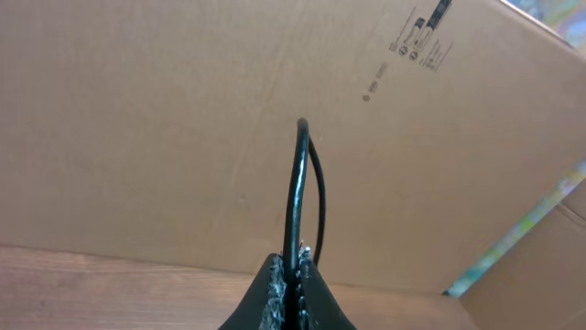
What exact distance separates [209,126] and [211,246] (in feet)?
1.002

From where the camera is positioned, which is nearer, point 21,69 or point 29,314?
point 21,69

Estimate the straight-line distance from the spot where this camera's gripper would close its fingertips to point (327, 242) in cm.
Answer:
69.5

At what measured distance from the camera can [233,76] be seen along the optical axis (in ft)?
1.670

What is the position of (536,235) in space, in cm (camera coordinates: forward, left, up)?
(85.6, -70.4, -20.2)

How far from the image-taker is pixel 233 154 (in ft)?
1.920

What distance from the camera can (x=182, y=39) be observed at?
1.526 ft

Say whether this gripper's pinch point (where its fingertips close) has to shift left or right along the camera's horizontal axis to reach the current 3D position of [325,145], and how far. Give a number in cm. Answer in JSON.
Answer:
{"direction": "right", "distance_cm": 6.5}

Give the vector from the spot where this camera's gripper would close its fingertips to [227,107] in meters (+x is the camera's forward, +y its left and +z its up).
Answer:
(0.439, 0.119, 0.138)

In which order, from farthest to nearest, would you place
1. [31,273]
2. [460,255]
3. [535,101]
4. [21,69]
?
[460,255] → [535,101] → [31,273] → [21,69]

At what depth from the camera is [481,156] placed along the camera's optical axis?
27.71 inches

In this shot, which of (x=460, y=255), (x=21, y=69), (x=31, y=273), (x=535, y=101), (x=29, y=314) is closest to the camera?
(x=21, y=69)

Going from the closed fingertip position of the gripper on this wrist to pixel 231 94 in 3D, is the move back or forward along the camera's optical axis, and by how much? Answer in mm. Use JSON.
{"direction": "forward", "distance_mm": 429}

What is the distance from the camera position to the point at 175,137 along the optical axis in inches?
21.46

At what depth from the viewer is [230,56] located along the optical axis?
0.490m

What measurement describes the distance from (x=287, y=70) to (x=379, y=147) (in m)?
0.261

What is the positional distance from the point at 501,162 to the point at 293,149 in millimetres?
526

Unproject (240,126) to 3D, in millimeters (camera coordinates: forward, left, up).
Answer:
(558, 101, 72)

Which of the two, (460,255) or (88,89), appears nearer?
(88,89)

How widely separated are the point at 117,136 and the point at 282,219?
0.378m

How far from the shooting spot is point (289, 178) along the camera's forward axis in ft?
2.094

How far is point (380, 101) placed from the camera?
22.99 inches

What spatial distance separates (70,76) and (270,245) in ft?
1.708

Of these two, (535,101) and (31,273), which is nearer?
(31,273)

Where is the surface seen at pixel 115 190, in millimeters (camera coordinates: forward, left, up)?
(578, 349, -48)

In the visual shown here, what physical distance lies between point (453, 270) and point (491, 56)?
66.9cm

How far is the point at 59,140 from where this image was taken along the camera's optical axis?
0.510 metres
